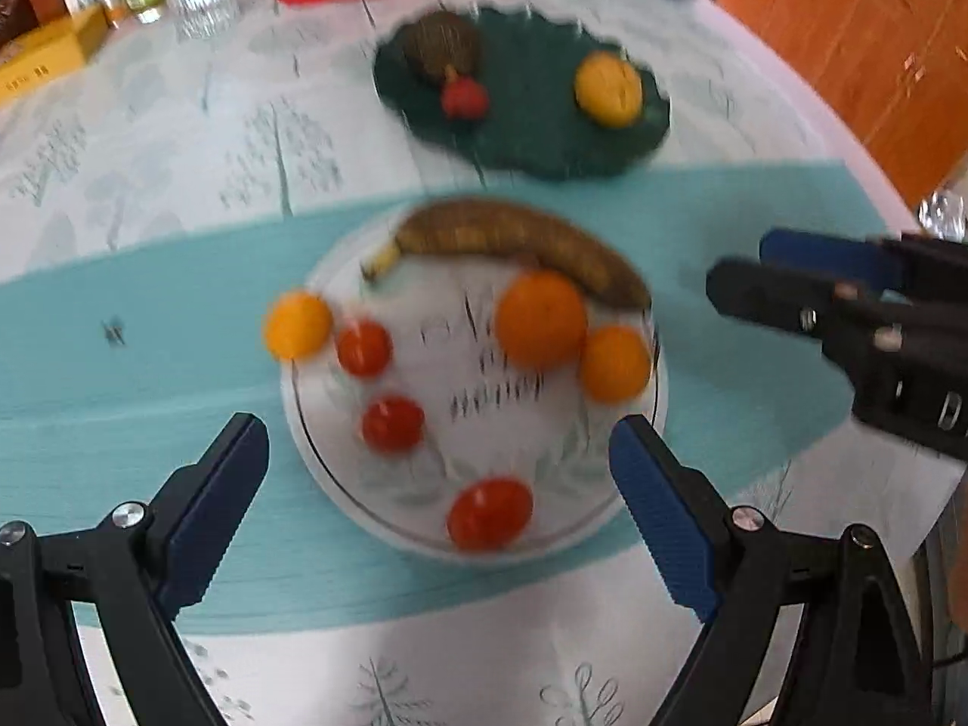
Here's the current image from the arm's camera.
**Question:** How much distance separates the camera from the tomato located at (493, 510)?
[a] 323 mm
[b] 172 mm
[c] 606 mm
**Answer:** [b] 172 mm

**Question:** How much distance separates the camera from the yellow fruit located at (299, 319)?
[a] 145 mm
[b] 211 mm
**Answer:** [b] 211 mm

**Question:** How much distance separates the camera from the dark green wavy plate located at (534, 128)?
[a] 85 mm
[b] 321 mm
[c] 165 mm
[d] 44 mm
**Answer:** [b] 321 mm

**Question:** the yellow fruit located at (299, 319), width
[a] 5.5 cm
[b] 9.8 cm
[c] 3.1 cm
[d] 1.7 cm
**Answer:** [c] 3.1 cm

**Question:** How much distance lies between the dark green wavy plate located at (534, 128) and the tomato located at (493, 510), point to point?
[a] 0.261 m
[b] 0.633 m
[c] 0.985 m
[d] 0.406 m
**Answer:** [a] 0.261 m

